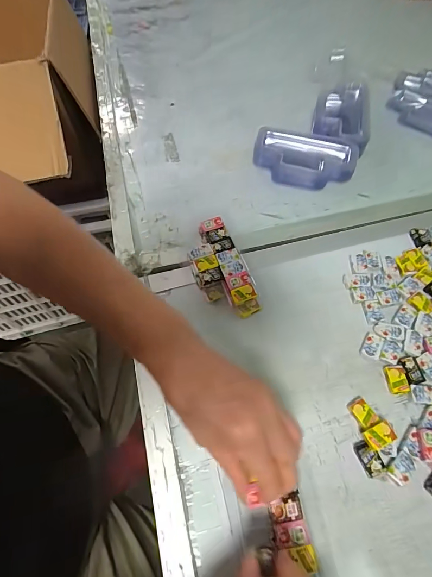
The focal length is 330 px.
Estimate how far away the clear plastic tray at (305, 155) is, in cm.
45.9
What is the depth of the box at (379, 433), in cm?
28.9
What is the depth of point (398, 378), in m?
0.319
